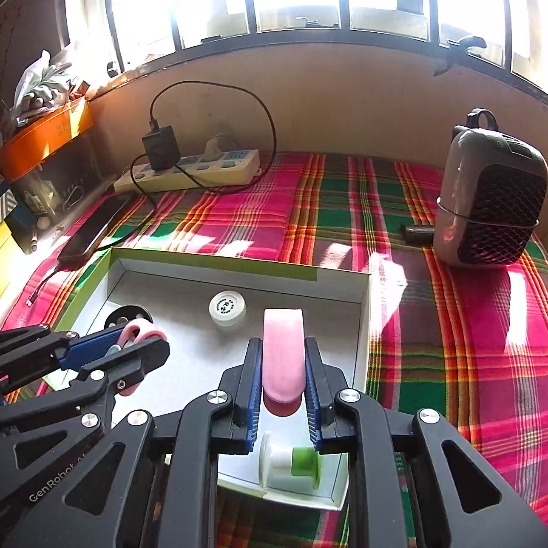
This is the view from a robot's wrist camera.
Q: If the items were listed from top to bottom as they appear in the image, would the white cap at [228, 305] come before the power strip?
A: no
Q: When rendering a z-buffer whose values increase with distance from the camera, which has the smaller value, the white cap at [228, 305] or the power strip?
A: the white cap
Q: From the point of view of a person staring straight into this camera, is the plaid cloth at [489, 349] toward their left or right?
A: left
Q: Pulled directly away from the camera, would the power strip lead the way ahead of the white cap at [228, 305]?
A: yes
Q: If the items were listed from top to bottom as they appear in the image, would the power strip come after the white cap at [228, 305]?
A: no
